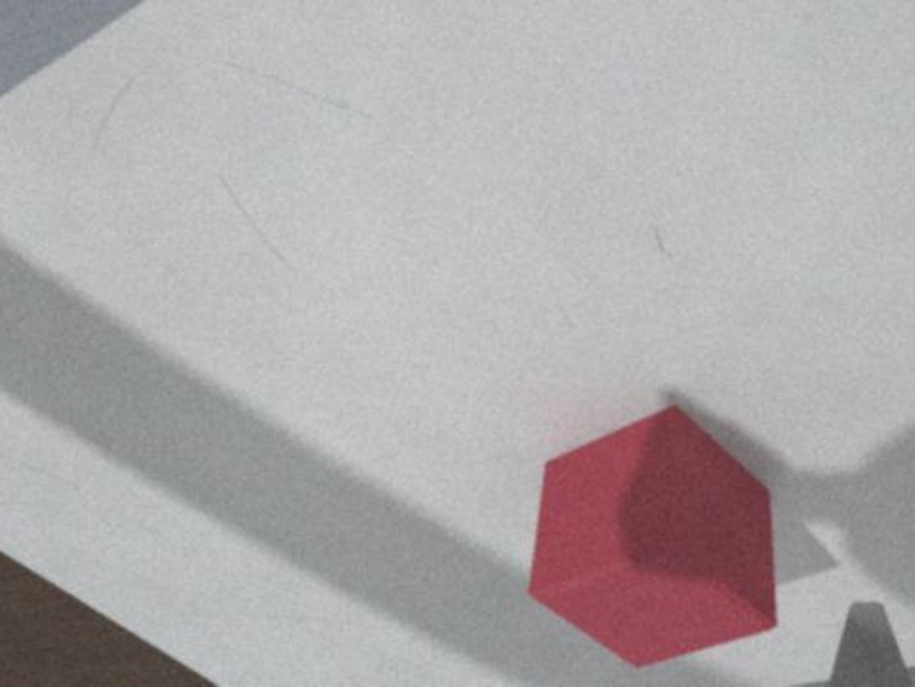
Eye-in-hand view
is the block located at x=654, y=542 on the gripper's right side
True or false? True
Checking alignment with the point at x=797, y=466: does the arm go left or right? Right
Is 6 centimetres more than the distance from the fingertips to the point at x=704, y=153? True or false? False
